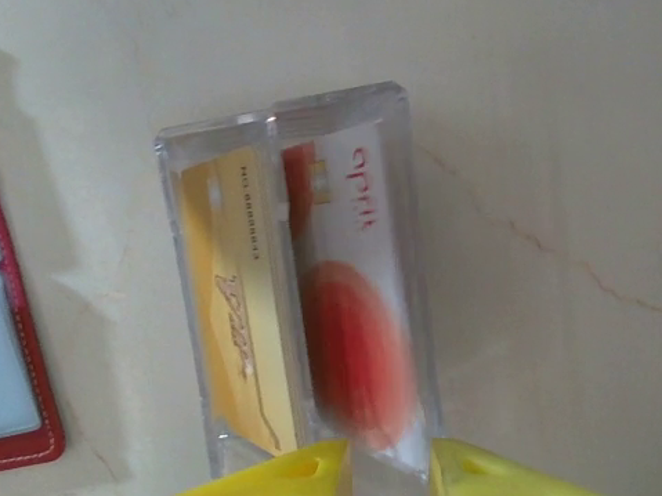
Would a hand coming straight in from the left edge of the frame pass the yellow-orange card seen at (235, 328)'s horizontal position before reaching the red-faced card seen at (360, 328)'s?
yes
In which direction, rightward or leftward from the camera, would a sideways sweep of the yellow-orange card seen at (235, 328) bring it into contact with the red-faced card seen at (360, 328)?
rightward
